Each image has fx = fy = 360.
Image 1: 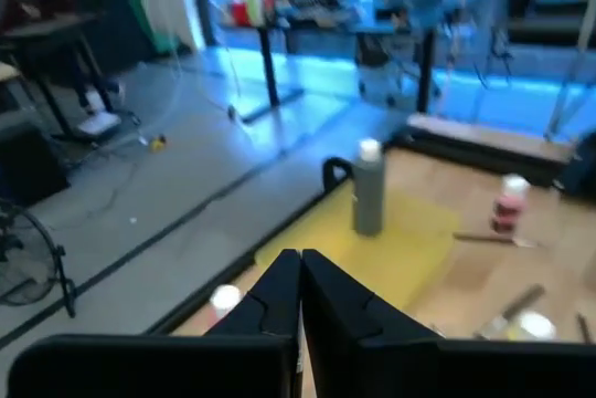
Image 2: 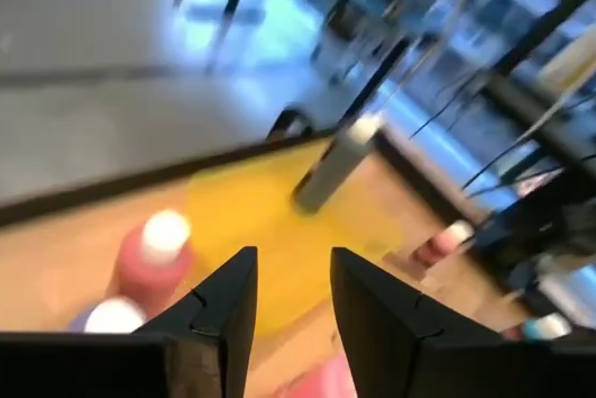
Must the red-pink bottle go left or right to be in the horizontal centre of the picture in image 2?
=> right
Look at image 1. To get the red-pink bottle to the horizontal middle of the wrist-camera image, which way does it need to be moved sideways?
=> left
